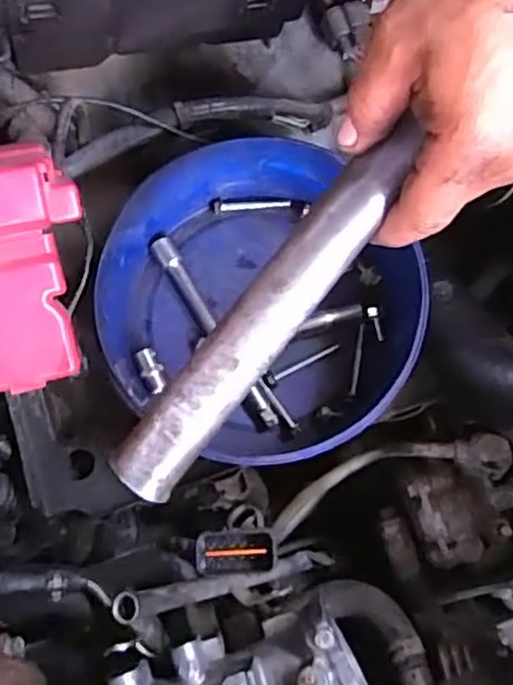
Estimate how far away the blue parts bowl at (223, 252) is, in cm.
46.1
